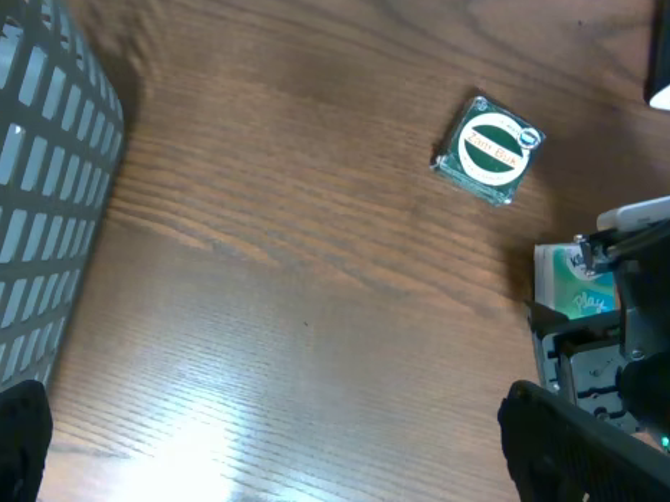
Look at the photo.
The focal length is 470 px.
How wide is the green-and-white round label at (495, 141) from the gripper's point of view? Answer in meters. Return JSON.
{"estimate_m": 0.055}

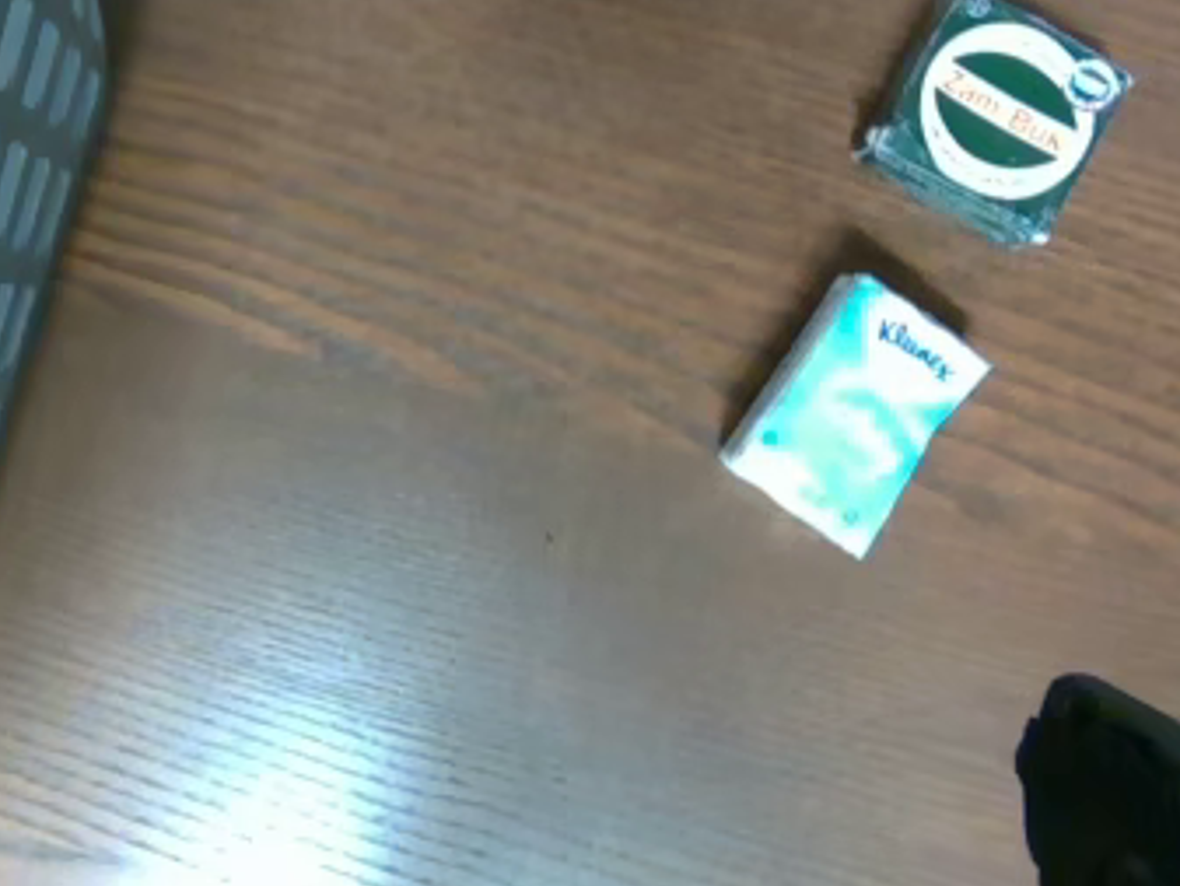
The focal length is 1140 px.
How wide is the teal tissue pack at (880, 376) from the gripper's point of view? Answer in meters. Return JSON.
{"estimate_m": 0.049}

